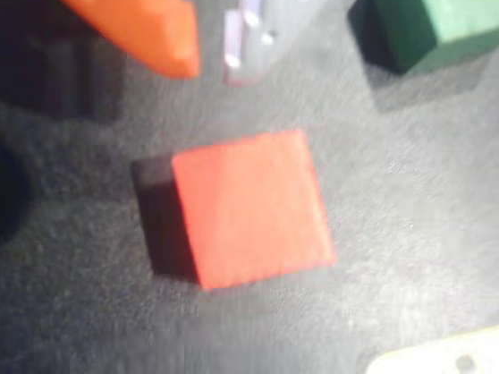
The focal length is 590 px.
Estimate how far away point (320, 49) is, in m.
0.153
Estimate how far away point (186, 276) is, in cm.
14.3
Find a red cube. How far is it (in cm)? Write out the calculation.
Location: (255, 215)
Endpoints: (238, 141), (268, 277)
Size in the image = sqrt((268 - 238)^2 + (277 - 141)^2) = 139 px
Actual size ≈ 2.8 cm
Distance from the camera = focal length * actual size / size in the image = 590 * 2.8 / 139 = 11.9 cm
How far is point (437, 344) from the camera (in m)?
0.141
